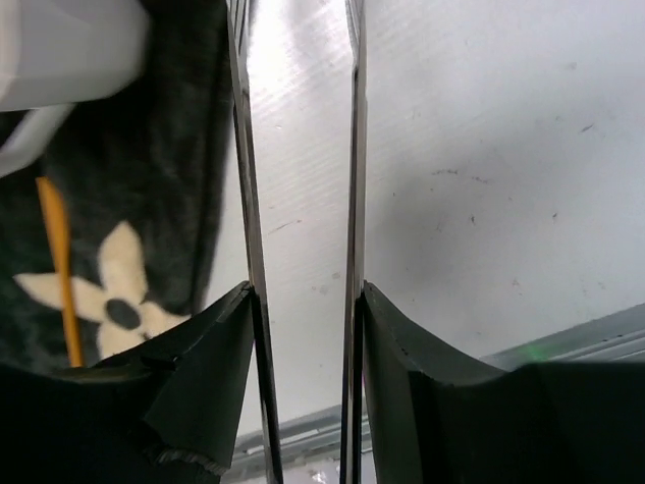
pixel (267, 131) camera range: 25.7 cm.
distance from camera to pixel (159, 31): 22.6 cm.
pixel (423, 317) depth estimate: 29.0 cm.
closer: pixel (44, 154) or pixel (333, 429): Pixel (44, 154).
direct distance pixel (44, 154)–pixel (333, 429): 30.4 cm.
